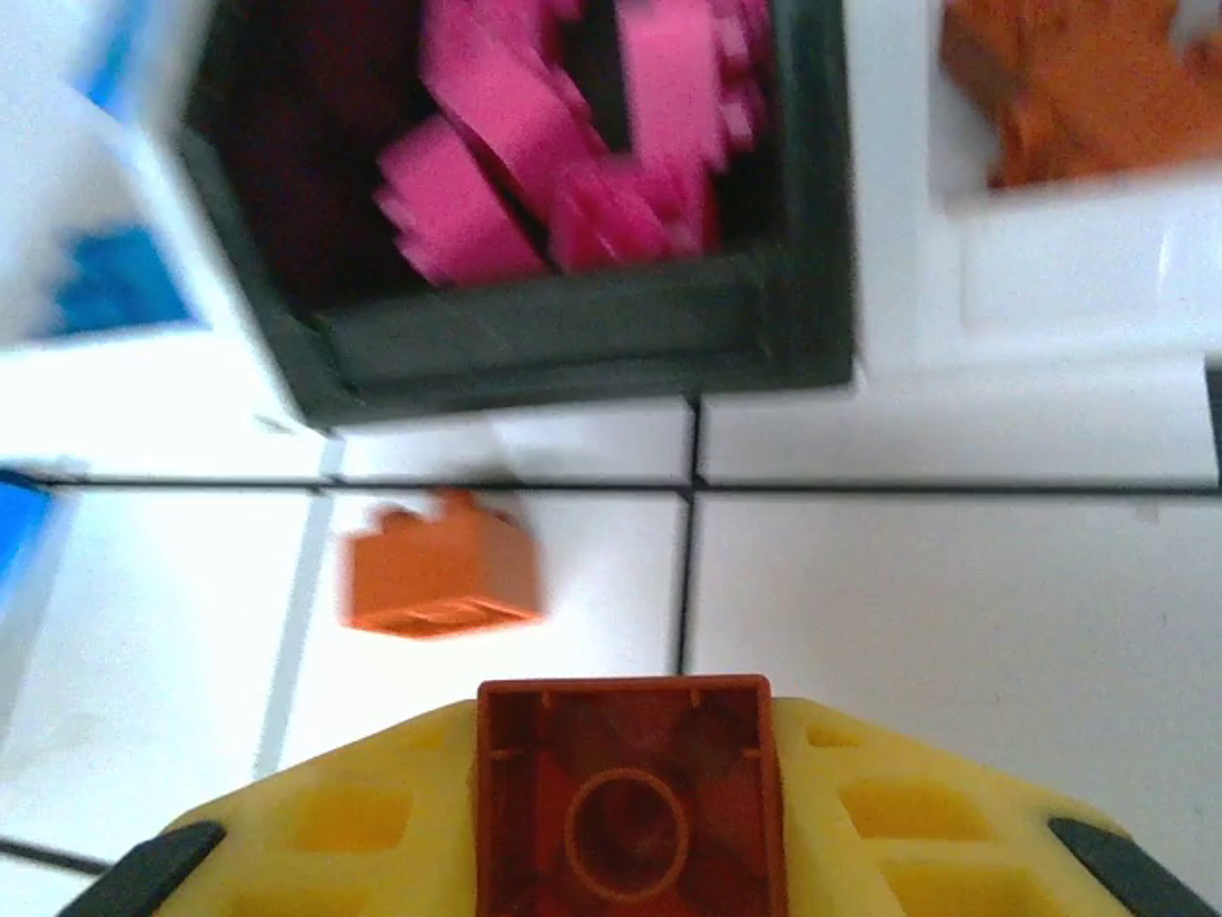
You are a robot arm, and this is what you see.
The estimated width of the orange-brown lego @ (461, 572) is 38 mm.
Relative to the camera, the pink lego @ (461, 237) sits at a depth of 172 mm.
The depth of the orange-brown lego @ (461, 572) is 145 mm.
